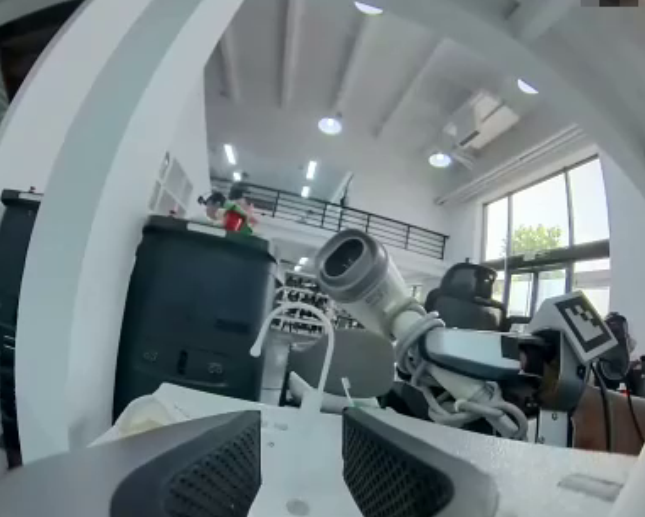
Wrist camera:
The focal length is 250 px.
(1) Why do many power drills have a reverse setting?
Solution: It lets the drill turn the other way, so it can remove screws or back a stuck bit out of a hole.
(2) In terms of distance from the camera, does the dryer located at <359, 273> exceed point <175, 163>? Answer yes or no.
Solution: no
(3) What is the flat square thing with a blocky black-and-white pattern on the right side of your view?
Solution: It is a fiducial marker, a printed pattern that cameras can use for tracking.
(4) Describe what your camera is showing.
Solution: My two dark gripper fingers point over a white surface toward a pale device with a cord wrapped around it, inside a bright, high-ceilinged room with large windows and an upper walkway.
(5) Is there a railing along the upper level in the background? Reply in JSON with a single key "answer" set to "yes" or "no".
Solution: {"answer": "yes"}
